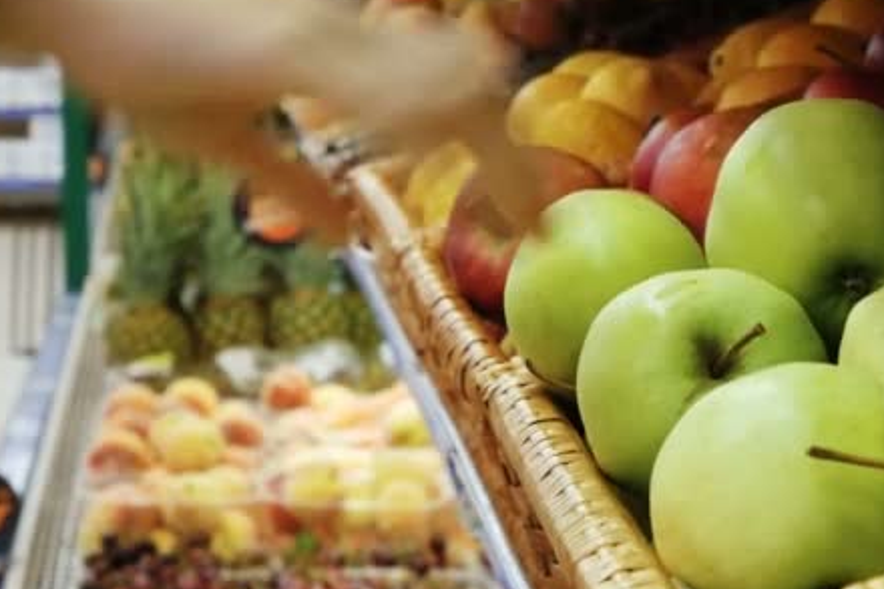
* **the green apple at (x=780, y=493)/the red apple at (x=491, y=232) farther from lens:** The red apple.
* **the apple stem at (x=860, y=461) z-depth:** 736 millimeters.
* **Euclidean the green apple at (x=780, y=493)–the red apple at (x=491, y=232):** 283 millimeters.
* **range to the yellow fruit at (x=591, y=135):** 1125 millimeters.
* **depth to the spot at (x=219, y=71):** 630 millimeters.
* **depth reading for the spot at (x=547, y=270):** 893 millimeters.
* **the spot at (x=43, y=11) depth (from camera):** 619 millimeters.
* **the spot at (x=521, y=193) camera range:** 679 millimeters.
